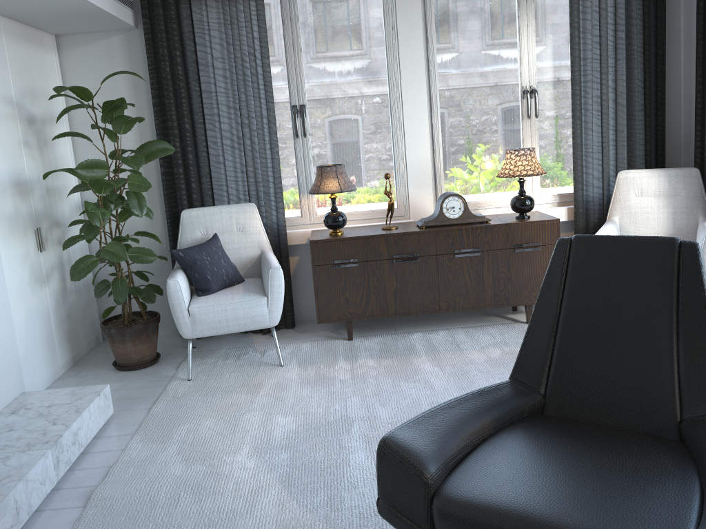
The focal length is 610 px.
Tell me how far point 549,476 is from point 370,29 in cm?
296

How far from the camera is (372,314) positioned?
3450mm

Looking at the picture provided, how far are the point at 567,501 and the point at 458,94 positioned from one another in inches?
114

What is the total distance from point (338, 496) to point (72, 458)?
1074 millimetres

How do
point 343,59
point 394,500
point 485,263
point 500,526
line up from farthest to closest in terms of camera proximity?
point 343,59
point 485,263
point 394,500
point 500,526

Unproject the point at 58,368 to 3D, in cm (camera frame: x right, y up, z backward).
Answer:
(-160, -70, -333)

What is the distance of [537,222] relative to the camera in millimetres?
3396

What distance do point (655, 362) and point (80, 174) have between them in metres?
2.49

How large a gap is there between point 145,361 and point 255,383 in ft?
2.47

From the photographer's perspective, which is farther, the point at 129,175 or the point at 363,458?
the point at 129,175

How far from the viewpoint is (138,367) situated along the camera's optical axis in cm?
332

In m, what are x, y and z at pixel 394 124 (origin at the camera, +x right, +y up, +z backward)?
(0.25, 0.71, -3.76)

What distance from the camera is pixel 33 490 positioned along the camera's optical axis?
2030mm

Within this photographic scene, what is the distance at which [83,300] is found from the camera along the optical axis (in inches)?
145

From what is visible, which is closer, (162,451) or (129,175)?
(162,451)

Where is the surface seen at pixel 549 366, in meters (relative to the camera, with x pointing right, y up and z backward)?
(0.56, -0.36, -1.72)

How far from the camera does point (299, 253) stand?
388 centimetres

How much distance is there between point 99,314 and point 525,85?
3034 mm

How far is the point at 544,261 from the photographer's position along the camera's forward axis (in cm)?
343

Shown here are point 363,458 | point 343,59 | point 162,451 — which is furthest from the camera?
point 343,59

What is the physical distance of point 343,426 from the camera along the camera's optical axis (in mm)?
2458

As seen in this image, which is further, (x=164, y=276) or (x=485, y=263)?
(x=164, y=276)

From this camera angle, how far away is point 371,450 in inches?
88.9
